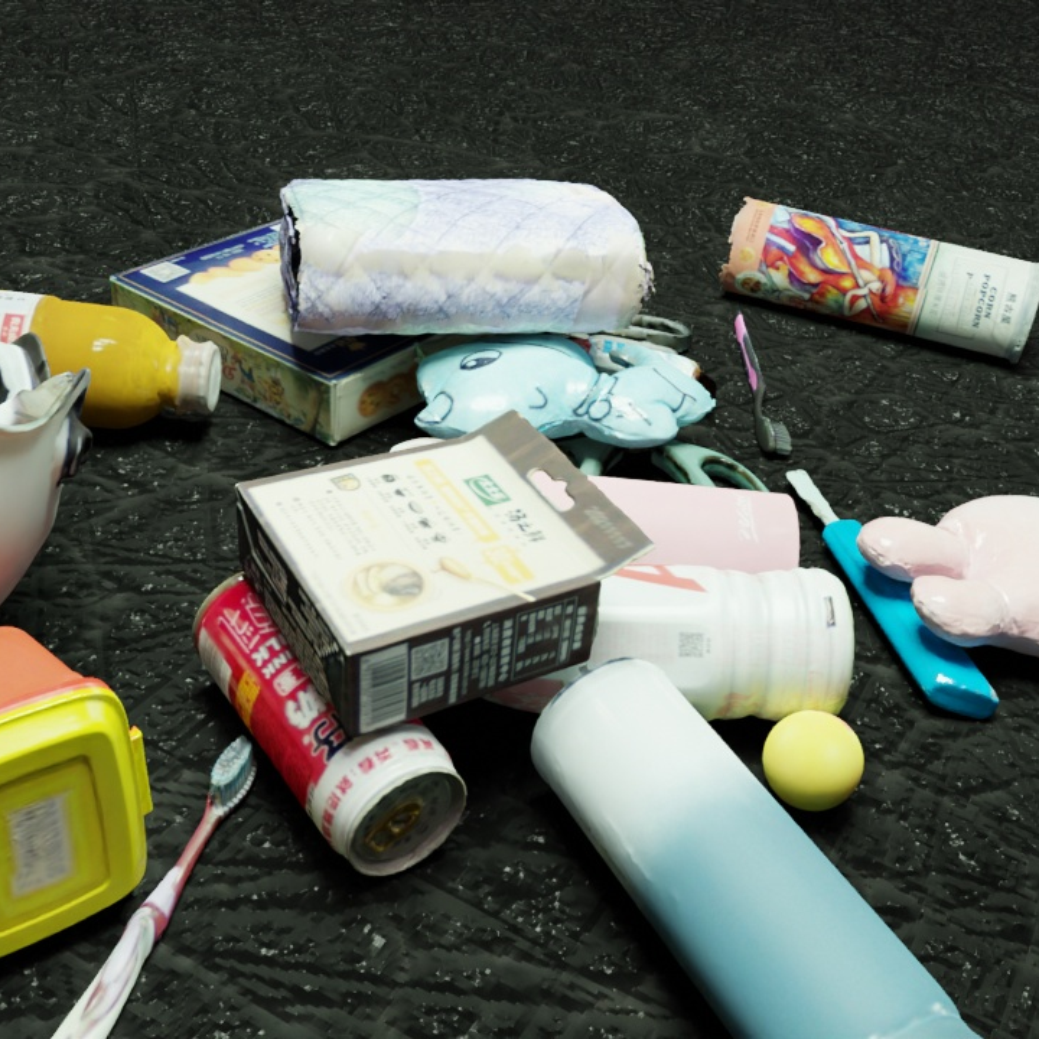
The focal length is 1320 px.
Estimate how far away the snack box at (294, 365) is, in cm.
80.7
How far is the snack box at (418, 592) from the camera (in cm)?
51.5
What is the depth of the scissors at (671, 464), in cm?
72.7
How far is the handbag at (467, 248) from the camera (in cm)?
74.4
